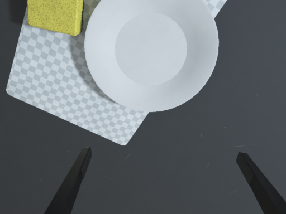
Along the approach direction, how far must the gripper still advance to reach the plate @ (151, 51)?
0.260 m
